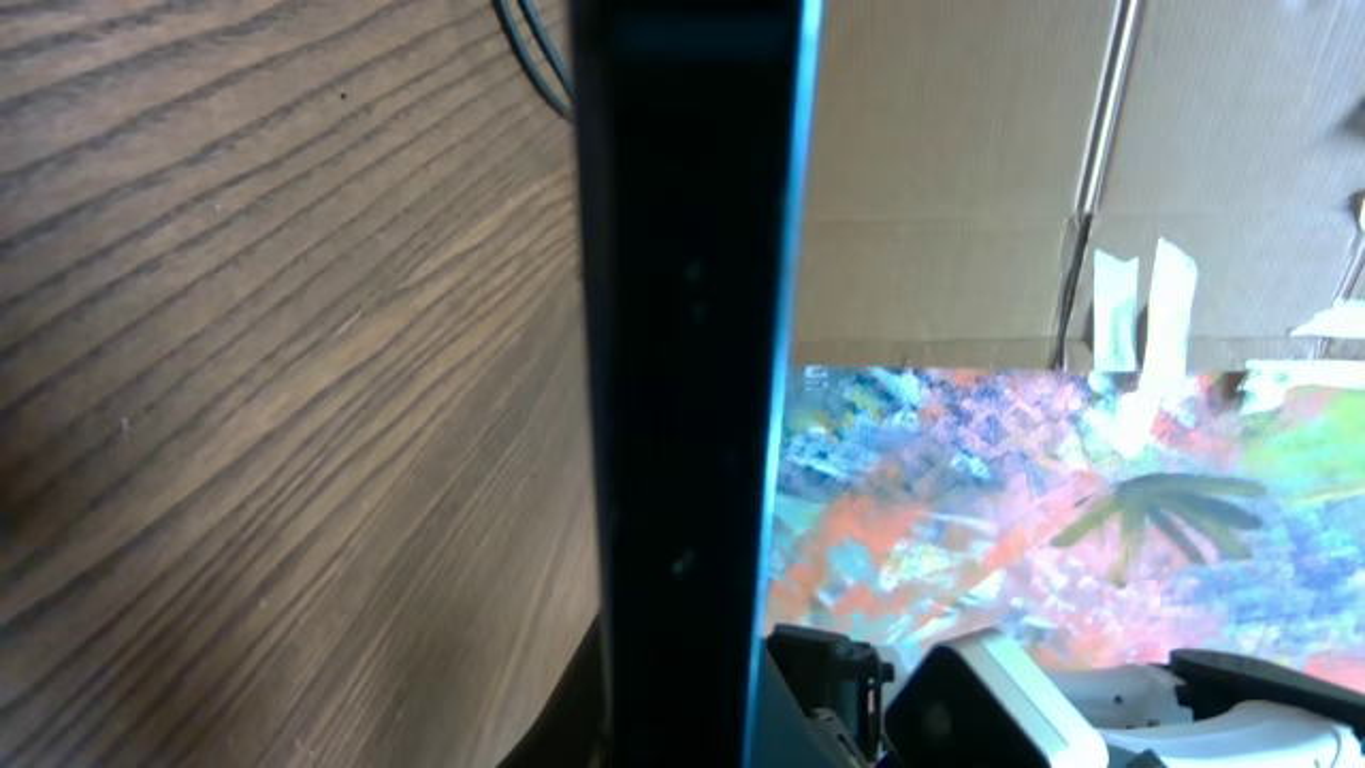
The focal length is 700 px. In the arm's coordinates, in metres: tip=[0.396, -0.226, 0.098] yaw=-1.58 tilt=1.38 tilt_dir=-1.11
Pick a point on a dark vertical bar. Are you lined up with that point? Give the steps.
Dark vertical bar: at (694, 82)
Where the gripper would land if lowered straight down: (53, 575)
Gap right in the image ≈ -0.053 m (measured in the arm's xy plane; from this camera angle, the point appears right of the landing spot)
Gap up in the image ≈ 0.052 m
Image right, in the arm's axes = (cos(yaw), sin(yaw)) = (cos(-1.58), sin(-1.58)) = (-0.009, -1.000)
Image up, in the arm's axes = (-sin(yaw), cos(yaw)) = (1.000, -0.009)
Move = gap right × image right + gap up × image up = -0.053 × (-0.009, -1.000) + 0.052 × (1.000, -0.009) = (0.052, 0.053) m
Goal = tip + move = (0.396, -0.226) + (0.052, 0.053) = (0.448, -0.173) m
Length of the move = √(0.052² + 0.053²) = 0.074 m
Lined up (within 0.02 m)? 0.074 ≥ 0.02, so no
